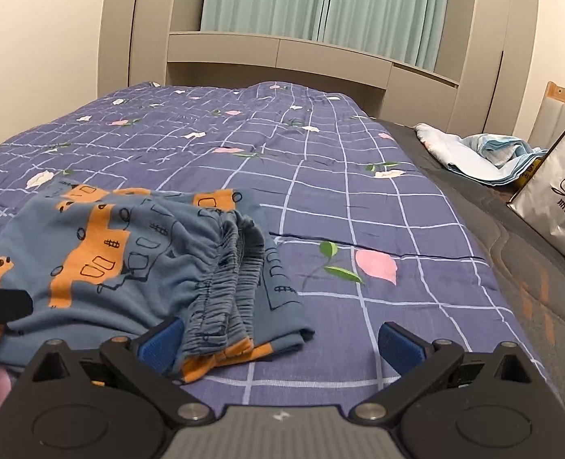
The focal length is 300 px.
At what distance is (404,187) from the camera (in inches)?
14.88

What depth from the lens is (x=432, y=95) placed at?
1.561m

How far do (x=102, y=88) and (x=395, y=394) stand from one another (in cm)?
225.6

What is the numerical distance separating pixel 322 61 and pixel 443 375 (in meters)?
1.801

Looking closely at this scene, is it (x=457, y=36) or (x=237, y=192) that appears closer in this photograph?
(x=237, y=192)

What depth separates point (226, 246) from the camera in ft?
0.586

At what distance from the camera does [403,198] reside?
35.3 centimetres

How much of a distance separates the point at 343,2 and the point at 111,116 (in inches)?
73.84

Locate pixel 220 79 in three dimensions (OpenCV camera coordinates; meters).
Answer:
(-0.393, -0.973, 1.742)

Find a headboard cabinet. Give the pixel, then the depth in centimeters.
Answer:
[279, 55], 154.1 centimeters

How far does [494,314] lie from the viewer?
7.81 inches

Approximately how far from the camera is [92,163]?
372 mm

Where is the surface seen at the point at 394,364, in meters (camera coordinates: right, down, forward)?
(0.046, 0.055, 0.108)

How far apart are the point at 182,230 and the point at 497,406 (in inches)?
7.05

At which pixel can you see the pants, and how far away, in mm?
(116, 262), 167 mm

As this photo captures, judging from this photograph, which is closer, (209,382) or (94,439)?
(94,439)

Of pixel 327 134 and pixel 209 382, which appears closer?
pixel 209 382

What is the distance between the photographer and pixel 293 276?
212 mm

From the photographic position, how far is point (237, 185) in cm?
31.7
